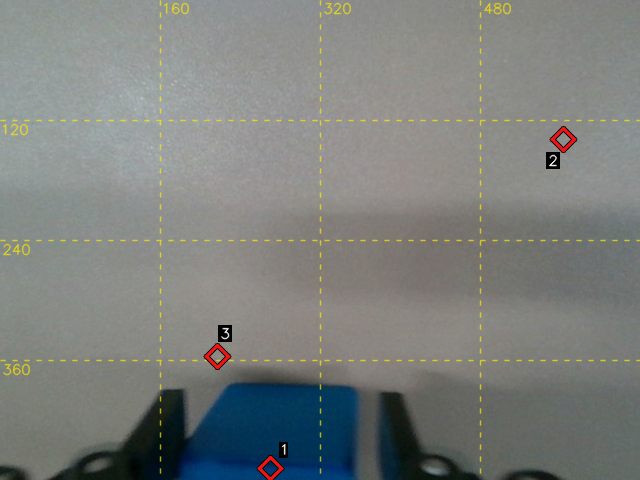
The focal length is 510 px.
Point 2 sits 16.1 cm from the camera.
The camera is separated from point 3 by 18.2 cm.
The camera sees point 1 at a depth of 13.3 cm.
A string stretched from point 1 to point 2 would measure 13.1 cm.
